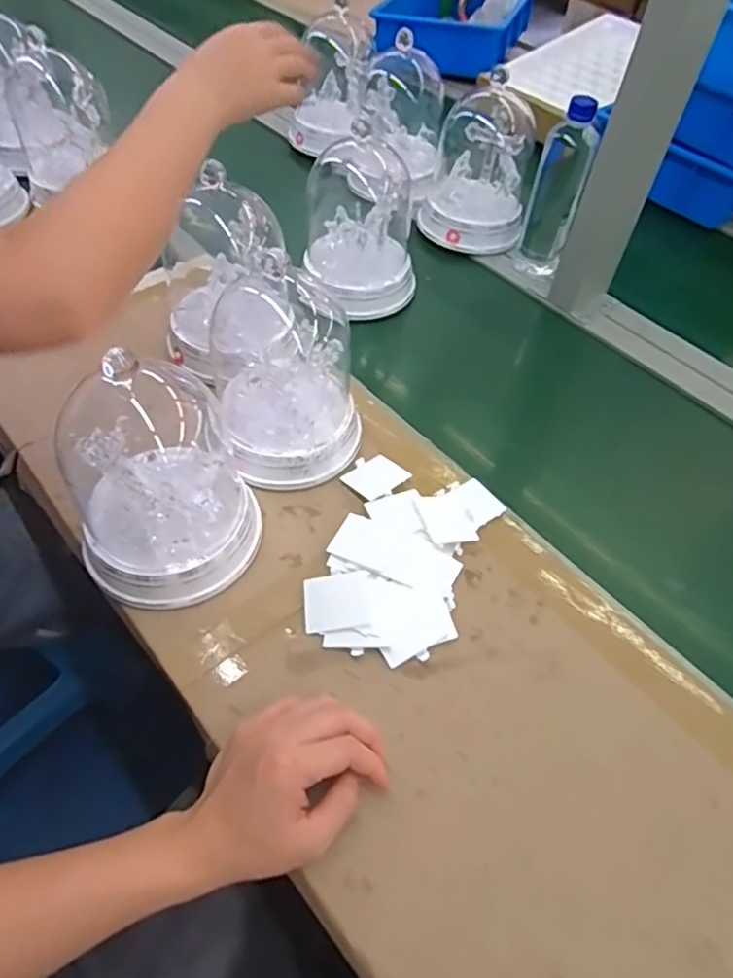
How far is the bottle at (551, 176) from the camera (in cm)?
79.1
